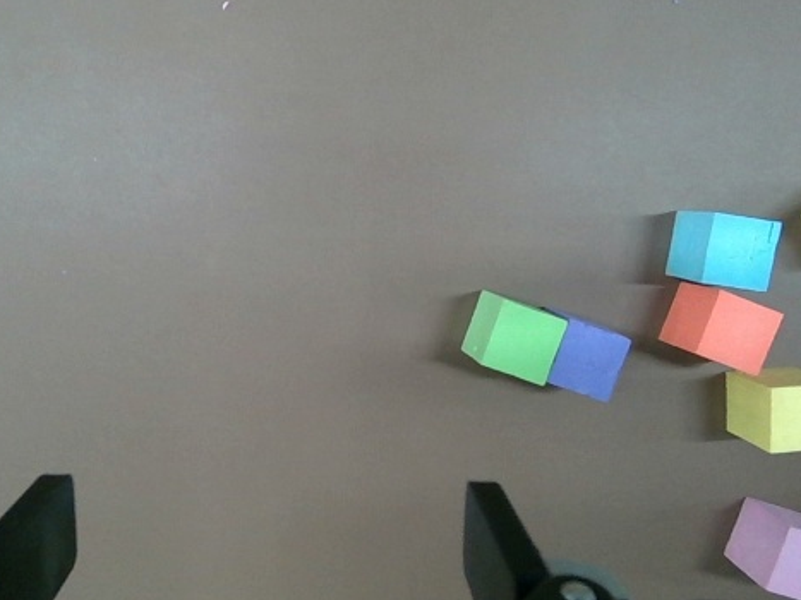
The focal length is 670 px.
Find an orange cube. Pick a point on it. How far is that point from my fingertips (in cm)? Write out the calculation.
Where the fingertips would meet: pixel (270, 515), depth ≈ 16.4 cm
Orange cube: pixel (712, 324), depth ≈ 57.0 cm
Ahead = object depth − fingertip depth = 57.0 − 16.4 = 40.6 cm
Right of the fingertips ≈ 35.6 cm
Down from the fingertips ≈ -1.0 cm
Distance = √(ahead² + right² + down²) = √(40.6² + 35.6² + (-1.0)²) = 54.0 cm
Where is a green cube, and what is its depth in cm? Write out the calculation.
Position in the image: (515, 338)
Edge pixels: (471, 323), (555, 352)
Apparent size = √((555 − 471)² + (352 − 323)²) = 89 px
Real size ≈ 7.6 cm
Depth = focal length × real size / apparent size = 670 × 7.6 / 89 = 57.2 cm
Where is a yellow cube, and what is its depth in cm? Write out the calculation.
Position in the image: (784, 410)
Edge pixels: (783, 367), (783, 451)
Apparent size = 451 − 367 = 84 px
Real size ≈ 7.9 cm
Depth = focal length × real size / apparent size = 670 × 7.9 / 84 = 63.0 cm
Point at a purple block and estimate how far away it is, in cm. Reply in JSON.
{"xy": [789, 556], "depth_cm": 59.7}
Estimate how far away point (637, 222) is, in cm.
61.9
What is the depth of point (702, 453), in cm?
64.3
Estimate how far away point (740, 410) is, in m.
0.61
